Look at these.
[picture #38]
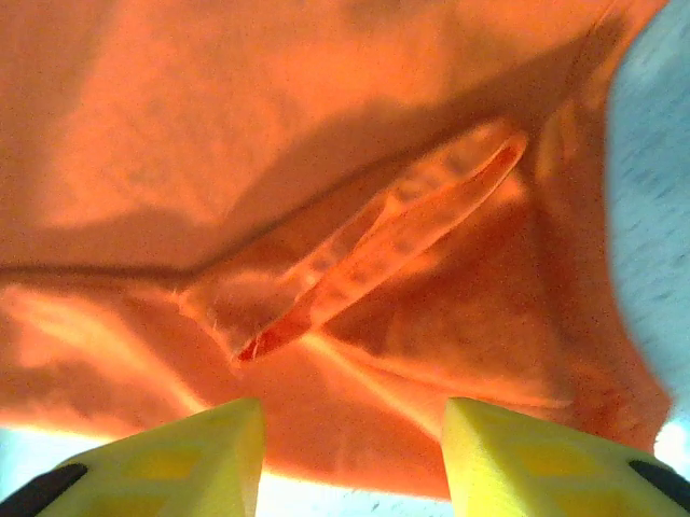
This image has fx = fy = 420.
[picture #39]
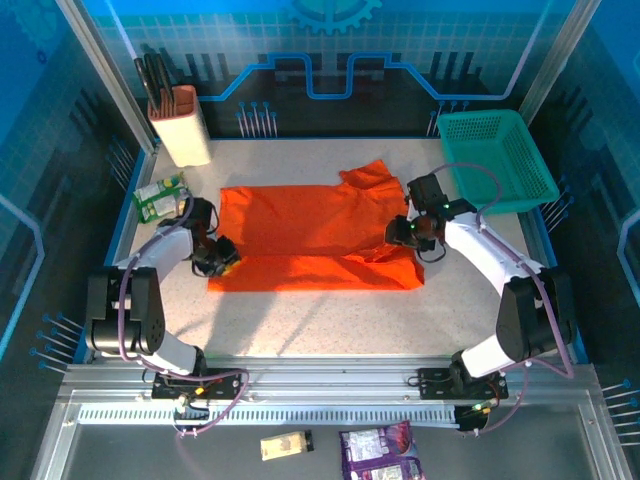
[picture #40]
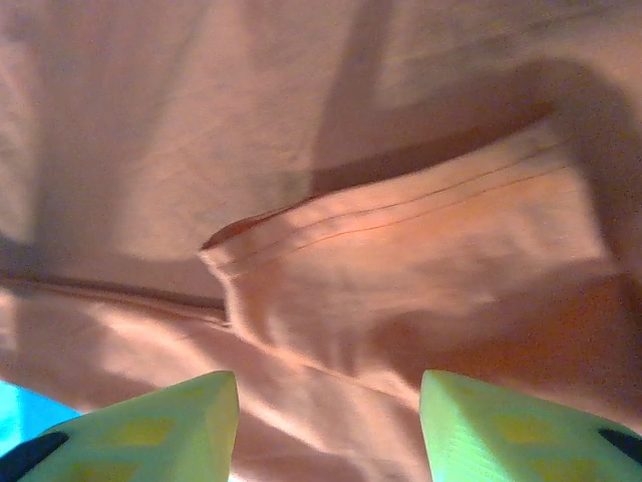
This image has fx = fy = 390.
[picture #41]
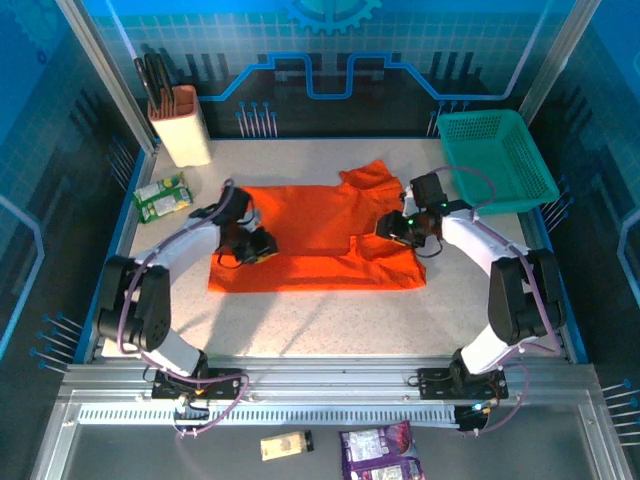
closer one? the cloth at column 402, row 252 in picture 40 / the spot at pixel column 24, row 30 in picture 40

The nearer one is the cloth at column 402, row 252 in picture 40.

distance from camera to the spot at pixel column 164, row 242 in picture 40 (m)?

It's about 0.242 m away.

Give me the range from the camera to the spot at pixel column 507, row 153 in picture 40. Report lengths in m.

That's 0.136 m.

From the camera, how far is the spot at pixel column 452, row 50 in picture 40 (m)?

The spot at pixel column 452, row 50 in picture 40 sits about 0.143 m away.

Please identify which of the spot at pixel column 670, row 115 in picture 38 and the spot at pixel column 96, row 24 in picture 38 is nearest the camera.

Going with the spot at pixel column 670, row 115 in picture 38.

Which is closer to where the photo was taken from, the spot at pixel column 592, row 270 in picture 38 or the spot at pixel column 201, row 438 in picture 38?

It looks like the spot at pixel column 201, row 438 in picture 38 is nearer.

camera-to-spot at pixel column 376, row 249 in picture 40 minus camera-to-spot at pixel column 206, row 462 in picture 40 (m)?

By about 0.097 m.

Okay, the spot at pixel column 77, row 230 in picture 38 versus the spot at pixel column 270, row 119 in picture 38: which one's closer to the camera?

That would be the spot at pixel column 270, row 119 in picture 38.

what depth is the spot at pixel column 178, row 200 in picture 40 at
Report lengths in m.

Depth: 0.230 m.

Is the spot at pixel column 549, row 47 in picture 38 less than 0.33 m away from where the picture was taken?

Yes.

